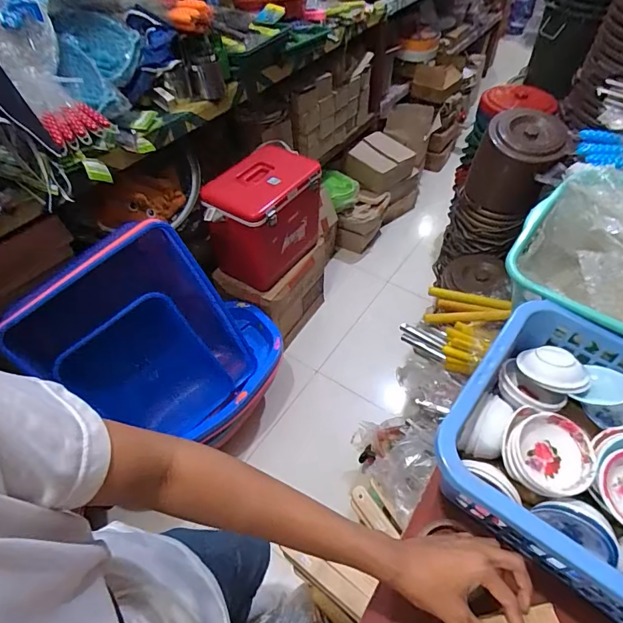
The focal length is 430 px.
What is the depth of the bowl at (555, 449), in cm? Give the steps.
Edge pixels: (502, 455), (595, 455)
Physical span ~ 11.1 cm
Apparent span = 595 - 502 = 93 px
Depth = focal length * physical span / apparent span = 430 * 11.1 / 93 = 51.3 cm
